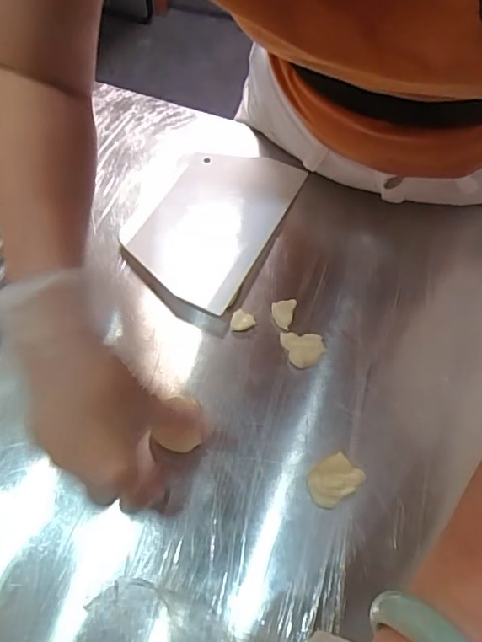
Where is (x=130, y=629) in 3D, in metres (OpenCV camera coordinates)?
(-0.075, 0.210, 0.347)

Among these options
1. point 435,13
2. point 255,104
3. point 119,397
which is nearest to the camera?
point 435,13

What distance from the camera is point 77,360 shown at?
10.94 inches

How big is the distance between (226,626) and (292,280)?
11.05 inches

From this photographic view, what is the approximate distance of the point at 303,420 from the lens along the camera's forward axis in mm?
412

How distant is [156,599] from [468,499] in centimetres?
23.3

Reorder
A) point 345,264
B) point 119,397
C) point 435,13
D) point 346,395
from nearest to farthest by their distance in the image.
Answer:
1. point 435,13
2. point 119,397
3. point 346,395
4. point 345,264

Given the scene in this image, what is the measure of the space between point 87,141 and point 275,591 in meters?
0.347

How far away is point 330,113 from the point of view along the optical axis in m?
0.423

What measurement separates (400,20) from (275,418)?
285 millimetres

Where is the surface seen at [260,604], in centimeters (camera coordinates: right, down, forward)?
(1.4, 19.7, 35.5)

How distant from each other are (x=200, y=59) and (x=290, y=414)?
1915 millimetres

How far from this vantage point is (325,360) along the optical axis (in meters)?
0.434

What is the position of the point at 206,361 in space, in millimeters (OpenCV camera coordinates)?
(-29, 34, 435)

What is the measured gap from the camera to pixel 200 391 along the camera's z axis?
0.421 meters

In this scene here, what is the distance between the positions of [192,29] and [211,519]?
2.091 meters

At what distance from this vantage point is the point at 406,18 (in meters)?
0.229

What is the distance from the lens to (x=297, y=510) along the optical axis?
0.383m

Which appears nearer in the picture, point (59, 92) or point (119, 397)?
point (119, 397)

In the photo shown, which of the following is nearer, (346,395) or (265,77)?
(346,395)

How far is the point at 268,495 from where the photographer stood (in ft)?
1.277

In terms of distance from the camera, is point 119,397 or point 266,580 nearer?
point 119,397

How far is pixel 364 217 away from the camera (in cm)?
50.1
